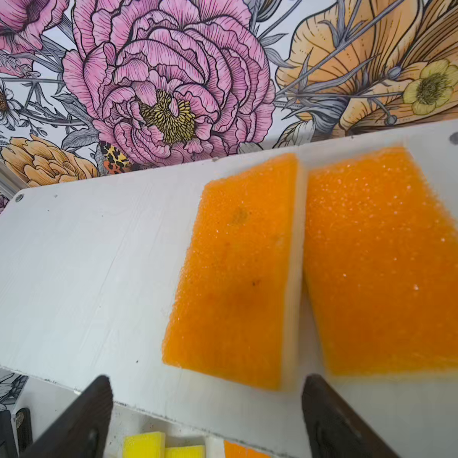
Turning the photo 90 degrees so its right edge becomes the bottom, would the straddled orange sponge located at column 411, row 309 be below or above the gripper?
below
If the straddled orange sponge located at column 411, row 309 were pushed farther away from the gripper in the camera view, which side of the gripper would it end up on, left or right?
right
